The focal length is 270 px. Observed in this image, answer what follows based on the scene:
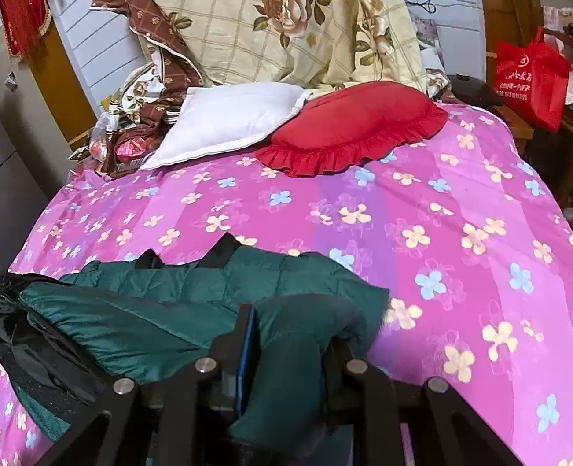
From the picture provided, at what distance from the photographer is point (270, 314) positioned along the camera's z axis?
110mm

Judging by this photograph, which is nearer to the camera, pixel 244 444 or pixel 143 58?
pixel 244 444

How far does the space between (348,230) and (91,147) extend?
106.4 centimetres

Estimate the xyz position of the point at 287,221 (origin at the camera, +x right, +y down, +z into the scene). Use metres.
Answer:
(0.001, -0.017, 0.398)

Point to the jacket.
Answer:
(166, 309)

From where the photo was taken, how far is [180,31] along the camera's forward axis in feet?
2.116

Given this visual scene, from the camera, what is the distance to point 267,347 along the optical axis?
91 millimetres

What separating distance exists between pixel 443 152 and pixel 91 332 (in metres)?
0.558

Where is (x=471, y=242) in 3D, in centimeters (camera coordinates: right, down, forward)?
(23.7, 1.0, 28.7)

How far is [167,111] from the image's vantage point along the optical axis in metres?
0.772

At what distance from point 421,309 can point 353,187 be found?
23.0 cm

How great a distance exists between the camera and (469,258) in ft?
0.911

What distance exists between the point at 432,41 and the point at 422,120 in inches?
21.68

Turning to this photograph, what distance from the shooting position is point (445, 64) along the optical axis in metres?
0.725

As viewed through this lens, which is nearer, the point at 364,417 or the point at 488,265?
the point at 364,417

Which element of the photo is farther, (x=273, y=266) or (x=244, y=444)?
(x=273, y=266)

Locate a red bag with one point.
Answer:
(531, 72)

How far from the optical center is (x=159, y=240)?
1.440 ft

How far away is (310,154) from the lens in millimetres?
470
